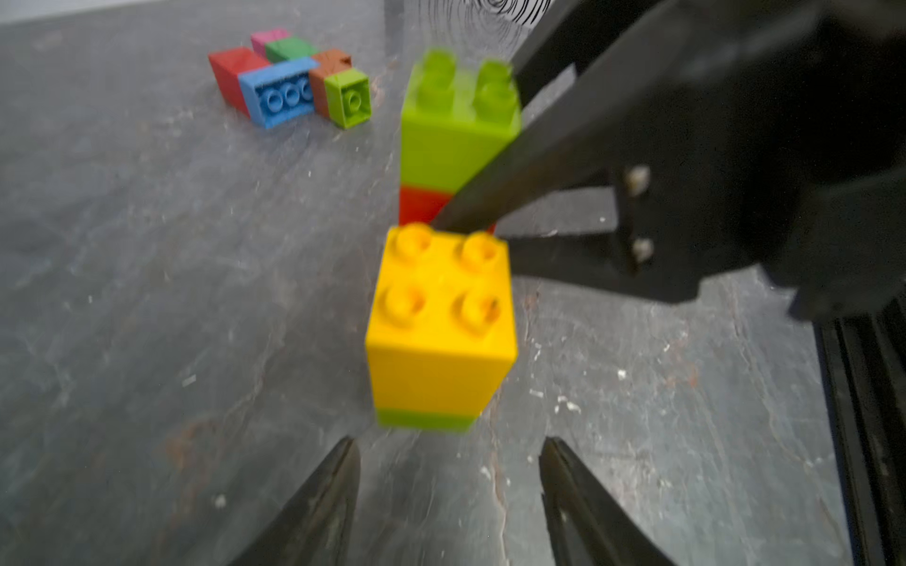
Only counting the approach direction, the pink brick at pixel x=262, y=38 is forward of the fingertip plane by 11.1 inches.
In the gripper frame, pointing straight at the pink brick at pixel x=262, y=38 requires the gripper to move up.
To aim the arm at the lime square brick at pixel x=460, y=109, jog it 0.1 inches right and 3.5 inches up.
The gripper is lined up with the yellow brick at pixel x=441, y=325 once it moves 0.1 inches left and 2.0 inches up.
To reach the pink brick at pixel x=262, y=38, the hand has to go left.
